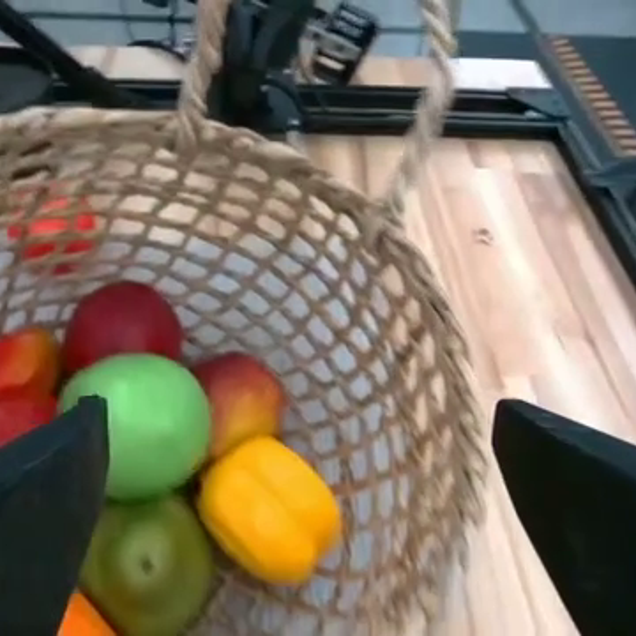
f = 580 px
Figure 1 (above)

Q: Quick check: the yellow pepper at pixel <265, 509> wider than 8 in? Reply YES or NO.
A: NO
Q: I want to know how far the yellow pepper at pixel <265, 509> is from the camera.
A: Roughly 12.1 in.
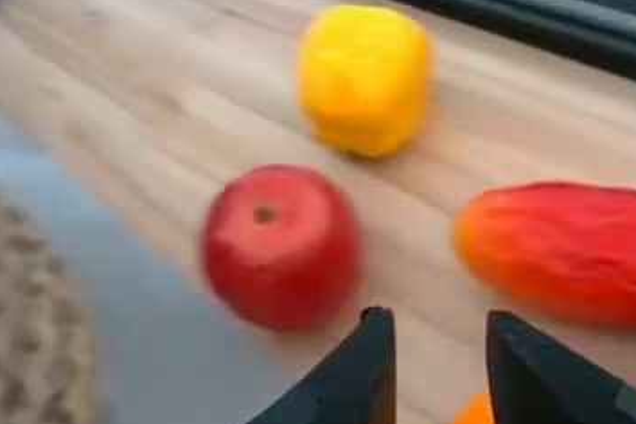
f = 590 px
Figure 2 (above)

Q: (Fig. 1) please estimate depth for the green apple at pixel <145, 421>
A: Looks like 11.4 in.
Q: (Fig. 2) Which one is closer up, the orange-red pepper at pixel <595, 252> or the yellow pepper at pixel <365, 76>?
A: The orange-red pepper is nearer.
